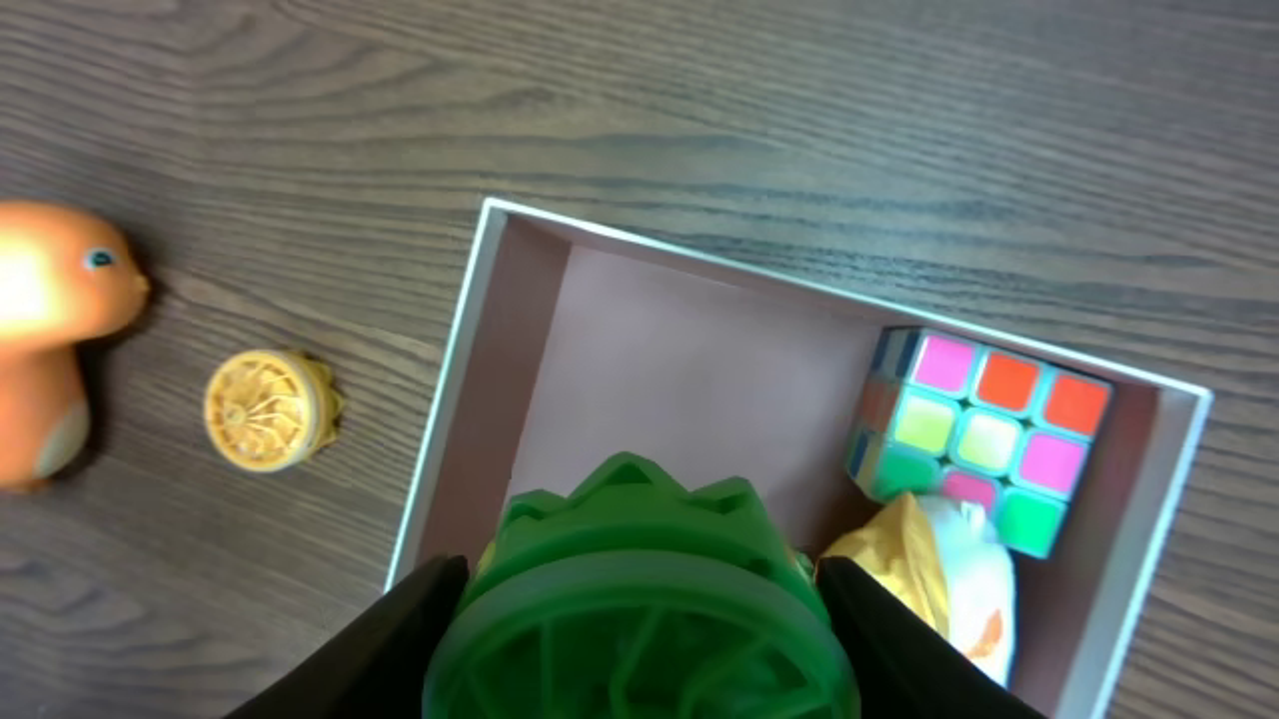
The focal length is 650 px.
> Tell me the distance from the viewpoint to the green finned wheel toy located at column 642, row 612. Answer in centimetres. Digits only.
7.1
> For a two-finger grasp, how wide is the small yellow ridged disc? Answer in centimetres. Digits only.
5.4
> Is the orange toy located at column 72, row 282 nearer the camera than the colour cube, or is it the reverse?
colour cube
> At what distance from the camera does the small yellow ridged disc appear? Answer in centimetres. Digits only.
27.0
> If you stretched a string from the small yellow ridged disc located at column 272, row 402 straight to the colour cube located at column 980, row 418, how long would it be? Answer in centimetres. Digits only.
26.6
